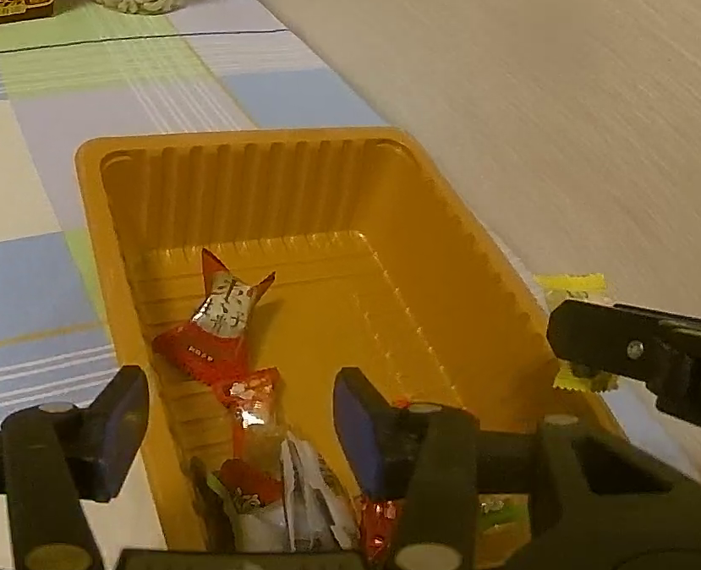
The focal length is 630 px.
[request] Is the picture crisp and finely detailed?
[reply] No, it looks somewhat soft and grainy, with fine details smeared.
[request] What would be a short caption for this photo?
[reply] Wrapped snacks in a plastic tray
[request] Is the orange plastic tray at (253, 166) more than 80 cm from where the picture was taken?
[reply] no
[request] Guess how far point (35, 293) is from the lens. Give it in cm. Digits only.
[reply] 30.7
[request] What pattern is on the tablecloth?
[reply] It has a checked pattern of coloured blocks with thin stripes.
